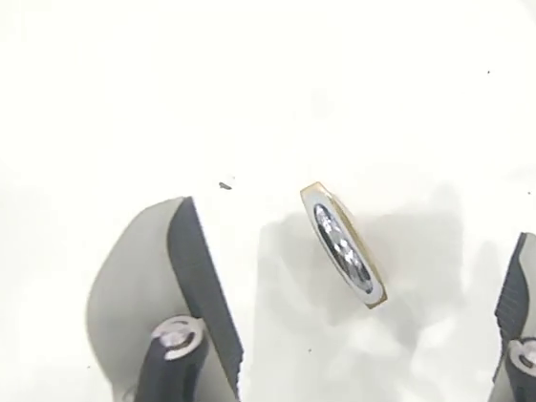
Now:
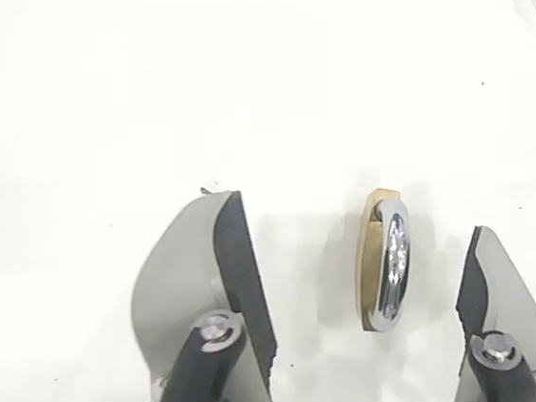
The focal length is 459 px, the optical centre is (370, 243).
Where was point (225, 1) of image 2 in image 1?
[235, 3]
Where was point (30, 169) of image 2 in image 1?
[55, 171]
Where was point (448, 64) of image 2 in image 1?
[453, 55]
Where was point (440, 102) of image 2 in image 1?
[447, 93]
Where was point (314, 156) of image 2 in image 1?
[325, 149]
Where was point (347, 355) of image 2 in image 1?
[362, 343]
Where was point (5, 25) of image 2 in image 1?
[27, 35]
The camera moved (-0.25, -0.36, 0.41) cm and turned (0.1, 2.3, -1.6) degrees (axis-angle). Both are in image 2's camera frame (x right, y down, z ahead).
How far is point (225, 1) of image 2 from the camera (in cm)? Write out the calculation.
Same point in image 1: (235, 3)
Lens distortion: small
Without the rotation = (235, 3) rotated by (-0.1, -2.3, 1.6) degrees = (222, -3)
Parallax in y = -3 − 1 = -4 px, too small to triangulate
Depth ≈ 17.0 cm
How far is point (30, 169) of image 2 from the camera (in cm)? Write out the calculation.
Same point in image 1: (55, 171)
Lens distortion: too large to triangulate
Depth ≈ 16.6 cm
